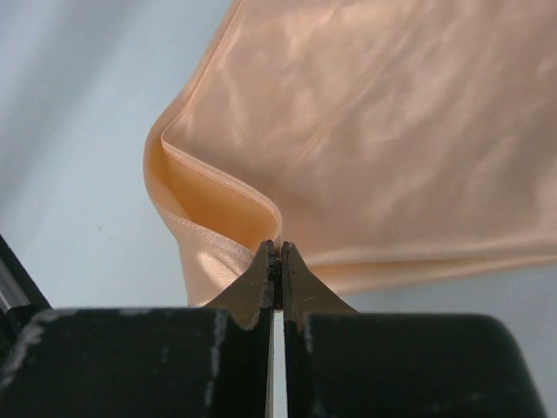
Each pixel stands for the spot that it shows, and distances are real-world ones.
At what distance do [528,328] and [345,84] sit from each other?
0.180 metres

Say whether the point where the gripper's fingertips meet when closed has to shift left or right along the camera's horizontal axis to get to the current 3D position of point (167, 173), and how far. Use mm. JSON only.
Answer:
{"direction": "left", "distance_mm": 77}

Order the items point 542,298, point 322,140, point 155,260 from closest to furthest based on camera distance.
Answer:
point 542,298, point 322,140, point 155,260

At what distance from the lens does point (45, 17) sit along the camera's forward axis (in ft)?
1.160

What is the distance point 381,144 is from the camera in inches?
8.45

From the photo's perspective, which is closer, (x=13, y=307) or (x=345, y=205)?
(x=345, y=205)

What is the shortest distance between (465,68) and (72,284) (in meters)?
0.357

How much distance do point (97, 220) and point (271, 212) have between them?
206 mm

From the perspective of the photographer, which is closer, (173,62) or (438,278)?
(438,278)

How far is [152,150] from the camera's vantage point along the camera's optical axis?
26.9 cm

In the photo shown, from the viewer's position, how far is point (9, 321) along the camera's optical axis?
337mm

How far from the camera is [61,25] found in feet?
1.129

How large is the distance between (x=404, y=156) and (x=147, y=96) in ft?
0.724

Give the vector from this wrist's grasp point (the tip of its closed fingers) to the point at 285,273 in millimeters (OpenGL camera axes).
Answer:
(2, -2, 43)

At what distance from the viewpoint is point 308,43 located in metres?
0.241

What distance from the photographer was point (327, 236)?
22.1 centimetres

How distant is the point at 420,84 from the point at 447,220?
0.085 m

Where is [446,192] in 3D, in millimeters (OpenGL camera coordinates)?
(95, 11, -198)

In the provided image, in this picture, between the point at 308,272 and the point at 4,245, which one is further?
the point at 4,245

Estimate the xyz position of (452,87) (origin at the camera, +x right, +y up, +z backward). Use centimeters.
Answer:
(10.2, 7.4, -20.2)

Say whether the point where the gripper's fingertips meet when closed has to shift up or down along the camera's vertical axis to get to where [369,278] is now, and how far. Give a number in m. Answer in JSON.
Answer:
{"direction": "down", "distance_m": 0.025}

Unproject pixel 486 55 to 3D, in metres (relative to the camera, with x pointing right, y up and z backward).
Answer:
(0.119, 0.091, -0.197)

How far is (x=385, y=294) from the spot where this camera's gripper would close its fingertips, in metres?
0.094

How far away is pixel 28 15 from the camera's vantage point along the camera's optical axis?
0.365 m

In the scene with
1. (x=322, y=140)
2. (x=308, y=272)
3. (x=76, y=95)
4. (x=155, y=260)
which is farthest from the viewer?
(x=76, y=95)

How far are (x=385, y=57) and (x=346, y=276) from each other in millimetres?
143

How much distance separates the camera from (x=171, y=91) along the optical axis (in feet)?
0.934
